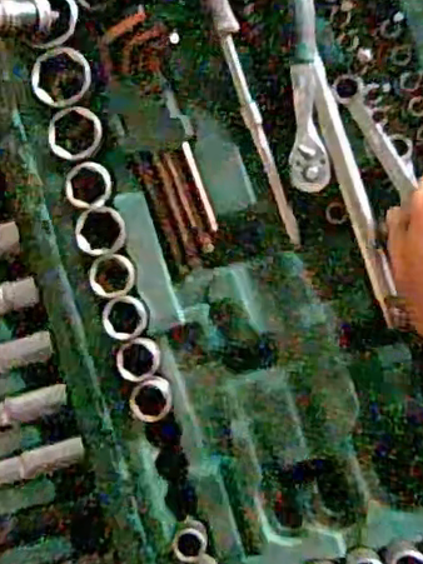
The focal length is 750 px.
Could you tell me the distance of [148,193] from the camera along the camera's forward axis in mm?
474

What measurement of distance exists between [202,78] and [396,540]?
307 millimetres

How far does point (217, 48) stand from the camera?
0.46 meters

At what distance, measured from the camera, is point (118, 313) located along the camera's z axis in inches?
18.31

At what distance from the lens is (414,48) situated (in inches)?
18.30

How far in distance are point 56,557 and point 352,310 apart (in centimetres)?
24.5

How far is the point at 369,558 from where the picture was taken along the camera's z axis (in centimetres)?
47.7

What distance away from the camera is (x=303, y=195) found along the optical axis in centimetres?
47.7

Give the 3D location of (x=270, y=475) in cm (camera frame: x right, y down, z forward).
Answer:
(3.6, 12.0, 48.6)

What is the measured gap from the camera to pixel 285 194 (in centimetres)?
47.8

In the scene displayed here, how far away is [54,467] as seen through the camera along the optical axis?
19.14 inches

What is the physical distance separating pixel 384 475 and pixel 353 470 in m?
0.02

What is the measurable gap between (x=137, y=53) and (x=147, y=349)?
0.19 m

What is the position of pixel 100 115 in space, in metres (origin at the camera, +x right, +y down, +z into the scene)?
(-0.071, -0.106, 0.467)

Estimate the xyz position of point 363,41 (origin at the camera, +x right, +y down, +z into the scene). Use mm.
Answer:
(96, -152, 467)

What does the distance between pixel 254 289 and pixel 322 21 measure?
175 millimetres

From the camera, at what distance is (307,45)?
46.3 cm

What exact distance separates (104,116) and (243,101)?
0.09 m
